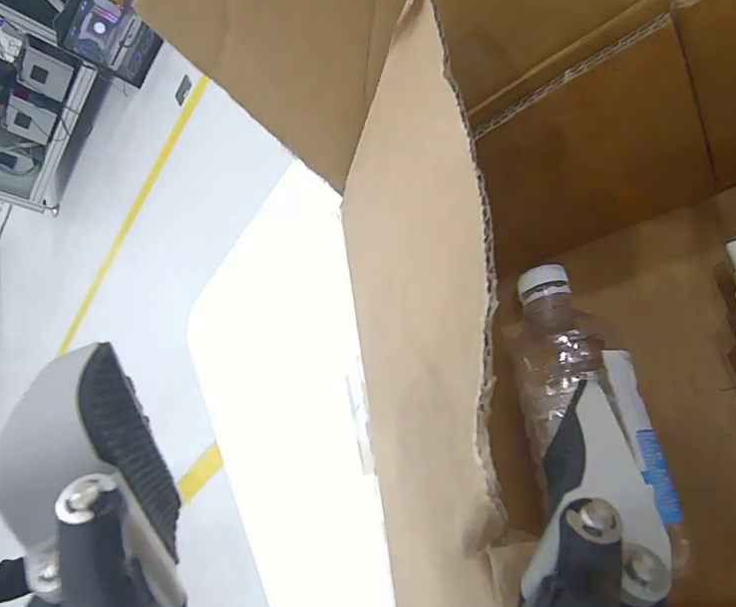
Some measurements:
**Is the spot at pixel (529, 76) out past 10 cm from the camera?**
yes

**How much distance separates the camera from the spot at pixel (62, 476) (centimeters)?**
8.4 cm

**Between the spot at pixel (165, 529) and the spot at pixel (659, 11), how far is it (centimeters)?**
24.8 cm

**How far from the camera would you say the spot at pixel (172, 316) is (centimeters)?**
192.9 cm

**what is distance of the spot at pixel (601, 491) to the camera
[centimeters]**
9.0 cm

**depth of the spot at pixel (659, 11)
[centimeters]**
19.6 cm

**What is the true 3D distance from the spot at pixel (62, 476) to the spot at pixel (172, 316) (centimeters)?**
199.0 cm

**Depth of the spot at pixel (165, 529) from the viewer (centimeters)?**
9.8 cm

